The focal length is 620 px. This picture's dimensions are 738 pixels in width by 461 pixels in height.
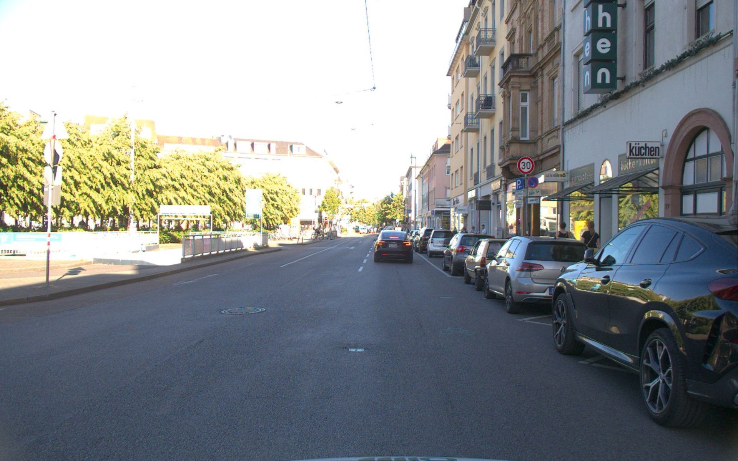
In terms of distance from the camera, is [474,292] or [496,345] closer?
[496,345]

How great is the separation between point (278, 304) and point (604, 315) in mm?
6931

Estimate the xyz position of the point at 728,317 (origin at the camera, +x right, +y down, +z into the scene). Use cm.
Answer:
(251, 61, 441)

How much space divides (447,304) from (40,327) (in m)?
7.25

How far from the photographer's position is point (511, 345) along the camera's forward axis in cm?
823

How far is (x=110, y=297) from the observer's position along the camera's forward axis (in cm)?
1383

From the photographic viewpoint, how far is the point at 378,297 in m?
13.5

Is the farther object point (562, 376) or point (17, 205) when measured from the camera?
point (17, 205)

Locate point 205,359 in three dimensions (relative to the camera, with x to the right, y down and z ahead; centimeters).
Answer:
(-193, 143, 704)

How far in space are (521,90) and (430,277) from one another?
503 inches

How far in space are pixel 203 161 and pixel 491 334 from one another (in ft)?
153

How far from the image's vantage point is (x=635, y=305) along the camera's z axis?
578cm

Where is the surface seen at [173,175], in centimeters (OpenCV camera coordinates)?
(-1556, -378, 4800)

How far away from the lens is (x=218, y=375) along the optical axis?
6264mm

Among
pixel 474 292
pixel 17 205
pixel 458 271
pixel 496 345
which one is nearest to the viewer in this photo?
pixel 496 345

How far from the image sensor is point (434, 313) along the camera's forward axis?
11148 millimetres

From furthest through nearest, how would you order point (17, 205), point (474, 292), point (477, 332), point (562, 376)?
point (17, 205)
point (474, 292)
point (477, 332)
point (562, 376)

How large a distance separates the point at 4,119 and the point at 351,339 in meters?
32.7

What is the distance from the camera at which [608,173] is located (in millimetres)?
19784

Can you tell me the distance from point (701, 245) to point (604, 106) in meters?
15.6

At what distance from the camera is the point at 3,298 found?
42.3 ft

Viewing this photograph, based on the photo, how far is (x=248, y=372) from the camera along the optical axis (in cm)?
643

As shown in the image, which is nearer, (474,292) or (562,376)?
(562,376)
